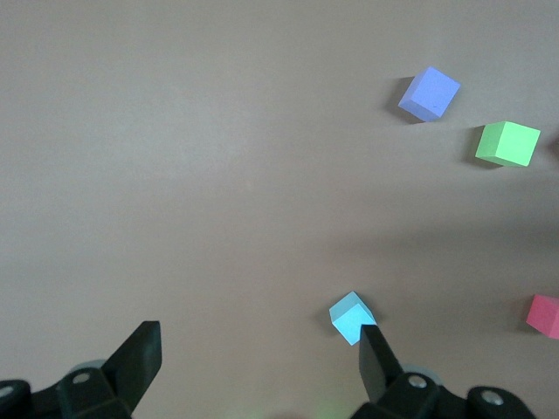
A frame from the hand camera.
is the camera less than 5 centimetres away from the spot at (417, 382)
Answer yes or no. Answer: no
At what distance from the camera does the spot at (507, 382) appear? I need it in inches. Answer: 27.1
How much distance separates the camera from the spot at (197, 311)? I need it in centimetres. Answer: 68.3
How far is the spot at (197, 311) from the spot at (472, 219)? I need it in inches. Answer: 22.3
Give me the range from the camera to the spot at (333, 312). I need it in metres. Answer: 0.650
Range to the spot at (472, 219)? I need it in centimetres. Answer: 63.8
